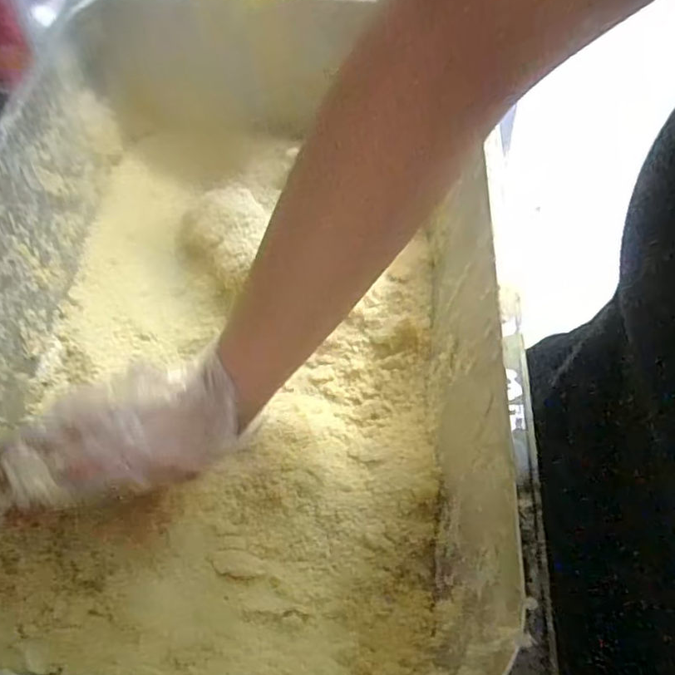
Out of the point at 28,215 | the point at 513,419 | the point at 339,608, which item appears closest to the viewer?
the point at 513,419

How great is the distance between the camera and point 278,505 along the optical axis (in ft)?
1.127

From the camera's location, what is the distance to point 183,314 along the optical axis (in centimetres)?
47.2

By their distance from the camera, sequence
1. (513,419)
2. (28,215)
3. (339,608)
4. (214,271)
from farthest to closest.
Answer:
1. (214,271)
2. (28,215)
3. (339,608)
4. (513,419)

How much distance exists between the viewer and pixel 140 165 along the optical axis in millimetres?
535

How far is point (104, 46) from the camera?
0.494m

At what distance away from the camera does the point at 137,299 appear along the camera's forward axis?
475 mm

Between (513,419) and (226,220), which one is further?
(226,220)

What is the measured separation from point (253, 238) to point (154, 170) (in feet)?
0.497

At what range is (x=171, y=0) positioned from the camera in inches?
19.32

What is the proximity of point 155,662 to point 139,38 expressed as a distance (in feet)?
1.550

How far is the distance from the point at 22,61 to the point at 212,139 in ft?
0.908

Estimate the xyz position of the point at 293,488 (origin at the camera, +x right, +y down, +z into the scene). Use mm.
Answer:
(-29, 99, 354)

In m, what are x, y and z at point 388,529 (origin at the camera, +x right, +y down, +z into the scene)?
(0.031, 0.117, 0.329)

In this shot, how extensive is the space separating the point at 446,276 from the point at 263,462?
0.598 ft

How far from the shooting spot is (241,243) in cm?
45.8

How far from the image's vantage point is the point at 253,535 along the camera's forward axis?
0.331 metres

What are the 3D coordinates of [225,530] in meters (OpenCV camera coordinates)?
(-0.070, 0.121, 0.330)

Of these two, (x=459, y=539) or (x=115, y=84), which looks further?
(x=115, y=84)

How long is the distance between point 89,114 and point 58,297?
0.153m

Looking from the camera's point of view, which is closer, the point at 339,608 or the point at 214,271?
the point at 339,608

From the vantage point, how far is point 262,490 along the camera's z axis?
35.5cm

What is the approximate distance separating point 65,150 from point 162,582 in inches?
13.04
